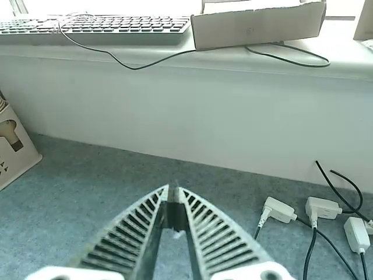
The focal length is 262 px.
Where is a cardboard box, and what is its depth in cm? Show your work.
Location: (259, 22)
Endpoints: (192, 26), (325, 13)
Apparent size = sqrt((325 - 192)**2 + (26 - 13)**2) = 134 px
Actual size ~ 18.2 cm
Distance from the camera = focal length * actual size / apparent size = 262 * 18.2 / 134 = 35.6 cm
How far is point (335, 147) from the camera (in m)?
0.453
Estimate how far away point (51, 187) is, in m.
0.580
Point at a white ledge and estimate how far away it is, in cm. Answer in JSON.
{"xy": [175, 65], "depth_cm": 42.0}
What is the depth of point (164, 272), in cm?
41.4
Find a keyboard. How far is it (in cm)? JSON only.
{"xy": [99, 24], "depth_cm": 46.4}
